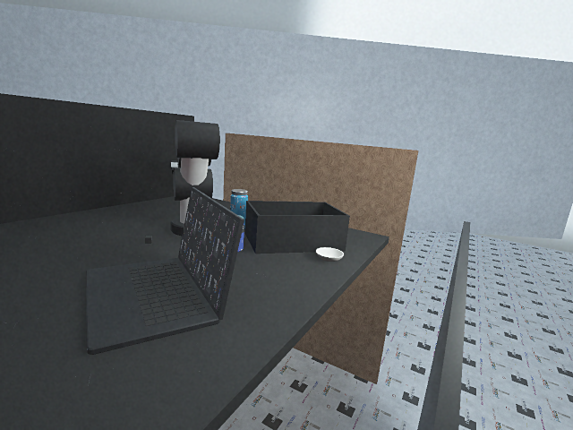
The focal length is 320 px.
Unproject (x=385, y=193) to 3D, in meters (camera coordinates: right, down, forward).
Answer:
(0.467, -0.103, 1.516)

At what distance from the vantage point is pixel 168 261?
33.02 inches

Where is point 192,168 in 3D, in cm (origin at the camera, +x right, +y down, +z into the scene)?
(-29.0, -14.3, 99.7)

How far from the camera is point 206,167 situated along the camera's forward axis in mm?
1030

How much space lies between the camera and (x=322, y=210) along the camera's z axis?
47.65 inches

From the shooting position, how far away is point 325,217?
1.004 meters

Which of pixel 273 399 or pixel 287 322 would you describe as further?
pixel 273 399

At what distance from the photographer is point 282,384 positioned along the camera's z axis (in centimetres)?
166.1

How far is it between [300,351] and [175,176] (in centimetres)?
137.2

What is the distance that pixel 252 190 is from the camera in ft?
6.221

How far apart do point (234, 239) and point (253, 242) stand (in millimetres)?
408

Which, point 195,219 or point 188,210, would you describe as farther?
point 188,210

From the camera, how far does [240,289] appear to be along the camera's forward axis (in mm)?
745

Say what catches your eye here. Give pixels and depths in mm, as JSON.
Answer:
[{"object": "bowl", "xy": [329, 253], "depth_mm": 1001}, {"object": "laptop", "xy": [166, 284], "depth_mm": 714}]

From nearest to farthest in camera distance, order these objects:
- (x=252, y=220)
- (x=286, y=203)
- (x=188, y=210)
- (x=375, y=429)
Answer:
1. (x=188, y=210)
2. (x=252, y=220)
3. (x=286, y=203)
4. (x=375, y=429)

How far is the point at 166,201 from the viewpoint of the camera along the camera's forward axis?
1536 mm

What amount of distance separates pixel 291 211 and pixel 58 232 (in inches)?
29.78

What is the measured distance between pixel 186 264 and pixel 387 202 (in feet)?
3.409
